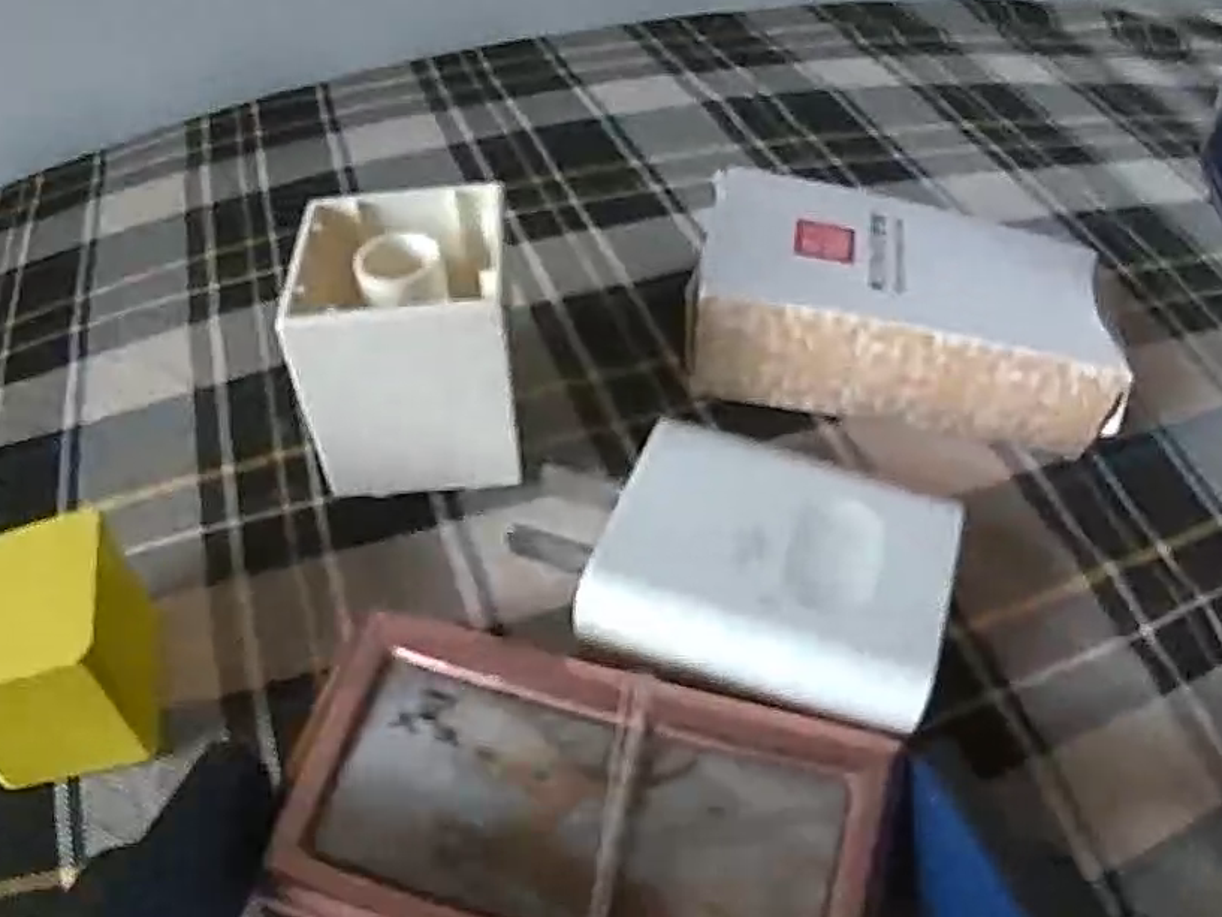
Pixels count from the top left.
**Question:** How broad is the small white box seen at (x=407, y=388)?
**Answer:** Around 3.1 centimetres.

**Question:** What's the camera's distance to the yellow cube seen at (x=42, y=657)?
**Answer:** Around 10.3 centimetres.

**Question:** What's the depth of the small white box seen at (x=407, y=388) in this frame?
**Answer:** Around 12.8 centimetres.

**Question:** How far does the small white box seen at (x=407, y=388) extend at its longest?
**Answer:** Around 4.7 centimetres.

